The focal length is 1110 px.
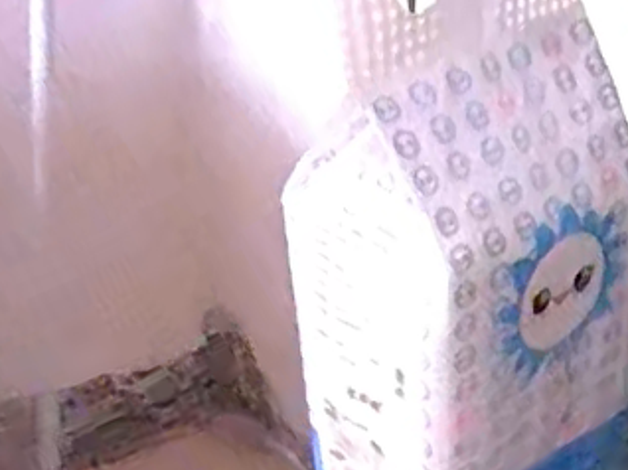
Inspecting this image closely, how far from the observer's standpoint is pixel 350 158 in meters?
0.384

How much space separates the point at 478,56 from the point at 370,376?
0.387 feet

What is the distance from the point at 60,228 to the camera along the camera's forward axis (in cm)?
130.8

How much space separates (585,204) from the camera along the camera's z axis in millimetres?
382

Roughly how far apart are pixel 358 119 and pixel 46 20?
3.533 feet

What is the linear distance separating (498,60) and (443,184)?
0.170ft

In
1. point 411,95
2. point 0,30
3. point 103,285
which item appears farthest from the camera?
point 103,285

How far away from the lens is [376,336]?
1.270ft

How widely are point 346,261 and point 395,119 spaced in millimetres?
67

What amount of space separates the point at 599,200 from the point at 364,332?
0.313 ft

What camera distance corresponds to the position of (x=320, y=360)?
41.9 centimetres

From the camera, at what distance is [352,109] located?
1.217 ft

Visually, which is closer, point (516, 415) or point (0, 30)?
point (516, 415)

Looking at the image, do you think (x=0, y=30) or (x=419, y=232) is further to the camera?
(x=0, y=30)

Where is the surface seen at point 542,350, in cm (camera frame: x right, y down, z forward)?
(8.1, 4.1, 38.9)

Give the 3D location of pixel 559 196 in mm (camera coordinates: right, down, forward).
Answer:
(84, -14, 375)

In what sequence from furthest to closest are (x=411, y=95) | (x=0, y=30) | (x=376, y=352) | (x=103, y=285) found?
(x=103, y=285), (x=0, y=30), (x=376, y=352), (x=411, y=95)

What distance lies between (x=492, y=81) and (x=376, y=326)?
92mm

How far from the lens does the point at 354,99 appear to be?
362 millimetres

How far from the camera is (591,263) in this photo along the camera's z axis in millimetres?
389

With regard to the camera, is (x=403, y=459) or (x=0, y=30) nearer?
(x=403, y=459)

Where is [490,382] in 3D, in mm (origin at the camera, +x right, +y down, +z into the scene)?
(60, 50, 377)

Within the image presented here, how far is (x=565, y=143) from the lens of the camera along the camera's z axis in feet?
1.253
